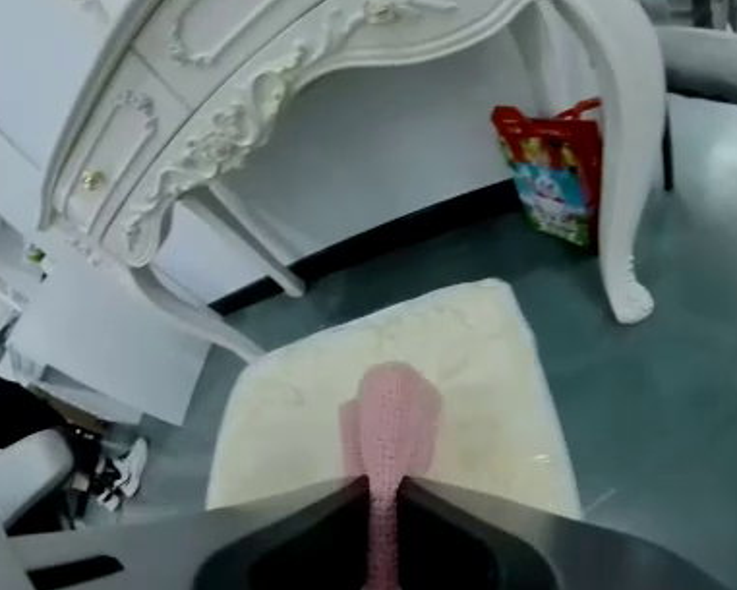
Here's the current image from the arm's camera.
[INFO] distance camera to pixel <325, 285>: 107 centimetres
[INFO] pixel <440, 134> to pixel <619, 401> depth separation: 31 centimetres
[INFO] distance the pink cloth at pixel <389, 426> to pixel <325, 285>: 99 centimetres
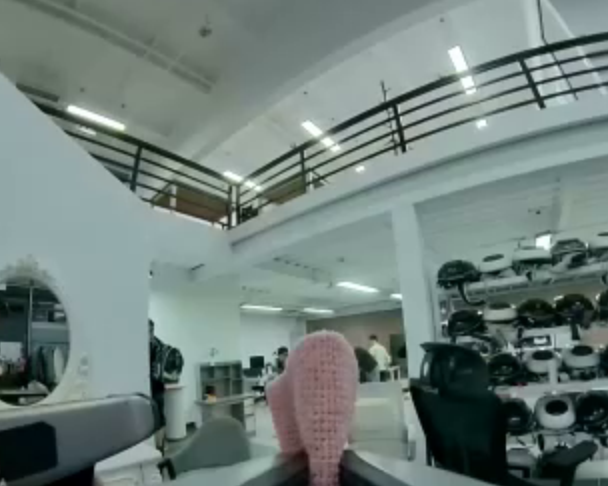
[INFO] distance camera to pixel <383, 281>: 508 centimetres
[INFO] pixel <483, 77> to pixel <573, 85> depth separation: 55 centimetres
[INFO] distance pixel <185, 275> to pixel <383, 281>: 327 centimetres
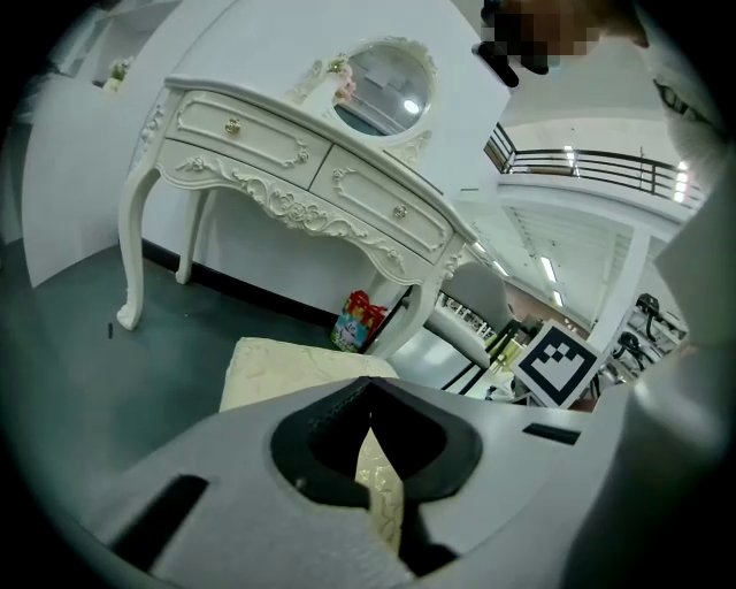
[INFO] distance camera to the ornate white dressing table at pixel <288, 190>: 32 centimetres
[INFO] pixel <296, 338> to pixel <432, 191> depth separation: 45 centimetres
[INFO] distance the ornate white dressing table at pixel <288, 190> to pixel <252, 371>: 35 centimetres
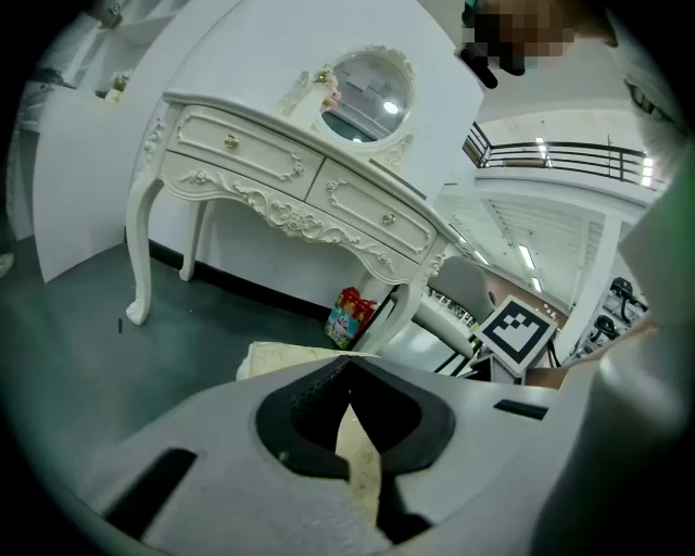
[INFO] distance camera to pixel <319, 152>: 32 centimetres
[INFO] distance the white dressing table at pixel <270, 179> to pixel <291, 388>: 40 centimetres
